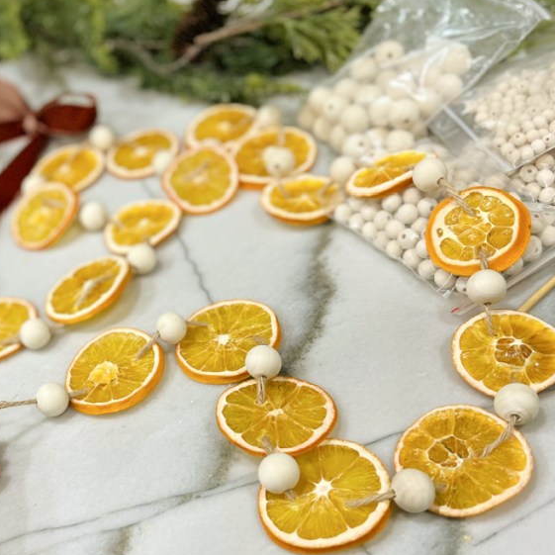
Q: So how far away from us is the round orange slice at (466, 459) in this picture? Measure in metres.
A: Close to 0.47 metres.
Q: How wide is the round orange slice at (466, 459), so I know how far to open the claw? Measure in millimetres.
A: Roughly 67 millimetres.
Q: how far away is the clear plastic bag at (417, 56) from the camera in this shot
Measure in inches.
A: The camera is 25 inches from the clear plastic bag at (417, 56).
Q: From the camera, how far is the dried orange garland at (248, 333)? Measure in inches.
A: Depth: 22 inches.
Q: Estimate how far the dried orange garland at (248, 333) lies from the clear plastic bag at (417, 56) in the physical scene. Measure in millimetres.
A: That's roughly 236 millimetres.
